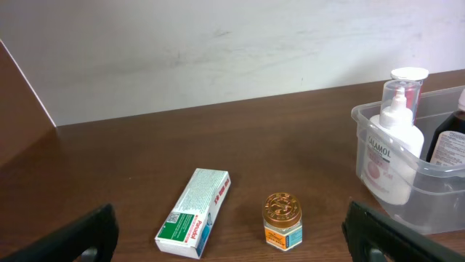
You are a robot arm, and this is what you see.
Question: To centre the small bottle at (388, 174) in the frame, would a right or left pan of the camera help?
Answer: right

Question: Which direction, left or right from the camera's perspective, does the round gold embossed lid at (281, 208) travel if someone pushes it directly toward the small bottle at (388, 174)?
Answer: right

